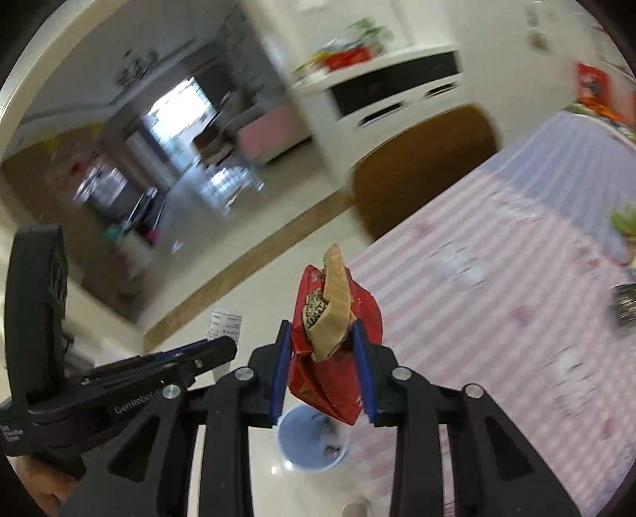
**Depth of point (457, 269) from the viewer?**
about 28.4 centimetres

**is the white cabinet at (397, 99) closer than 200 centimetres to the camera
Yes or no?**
yes

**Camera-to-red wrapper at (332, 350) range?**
about 11.0 centimetres

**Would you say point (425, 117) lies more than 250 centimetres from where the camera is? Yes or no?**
no

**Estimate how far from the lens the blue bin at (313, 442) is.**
about 77.4 centimetres

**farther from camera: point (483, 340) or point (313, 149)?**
point (313, 149)

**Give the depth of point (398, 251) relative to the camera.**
about 33.9 centimetres

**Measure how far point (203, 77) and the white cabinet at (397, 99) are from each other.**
about 558.6 centimetres

